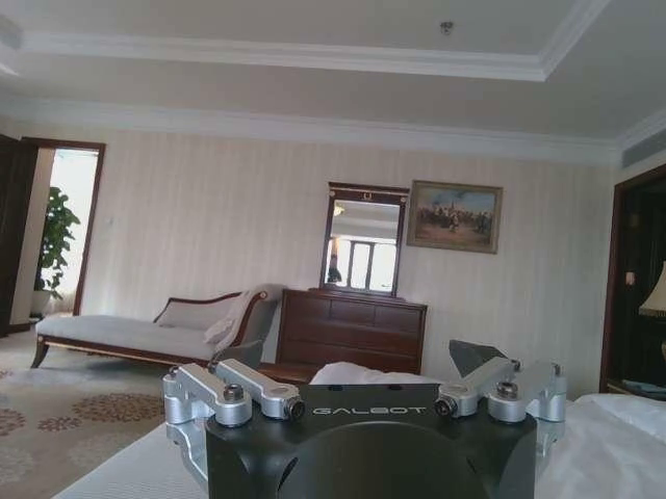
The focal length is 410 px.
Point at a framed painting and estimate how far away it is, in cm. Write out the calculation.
Position in the image: (452, 215)
Endpoints: (410, 213), (498, 220)
Size in the image = sqrt((498 - 410)^2 + (220 - 213)^2) = 88 px
Actual size ≈ 76.8 cm
Depth = focal length * actual size / size in the image = 410 * 76.8 / 88 = 357.8 cm
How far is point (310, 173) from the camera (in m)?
3.789
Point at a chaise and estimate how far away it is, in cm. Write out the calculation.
Position in the image: (200, 332)
Endpoints: (36, 326), (270, 326)
Size in the image = 270 - 36 = 234 px
Actual size ≈ 176.0 cm
Depth = focal length * actual size / size in the image = 410 * 176.0 / 234 = 308.4 cm
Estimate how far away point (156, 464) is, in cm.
108.5
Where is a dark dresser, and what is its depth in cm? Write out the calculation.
Position in the image: (327, 326)
Endpoints: (280, 325), (422, 337)
Size in the image = sqrt((422 - 280)^2 + (337 - 325)^2) = 143 px
Actual size ≈ 111.0 cm
Depth = focal length * actual size / size in the image = 410 * 111.0 / 143 = 318.3 cm
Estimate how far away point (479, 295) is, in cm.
355.7
